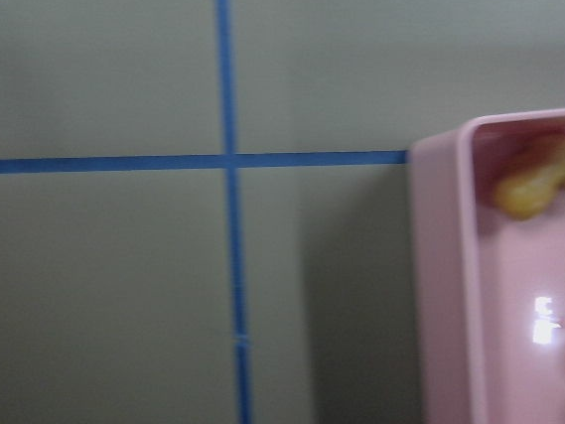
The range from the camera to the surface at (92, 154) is thirteen inches.
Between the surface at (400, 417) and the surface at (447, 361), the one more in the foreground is the surface at (447, 361).
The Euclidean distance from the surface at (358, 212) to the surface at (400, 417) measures seven inches.
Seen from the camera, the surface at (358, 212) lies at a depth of fourteen inches.
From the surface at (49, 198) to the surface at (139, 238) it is three inches.
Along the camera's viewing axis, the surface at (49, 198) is thirteen inches out.
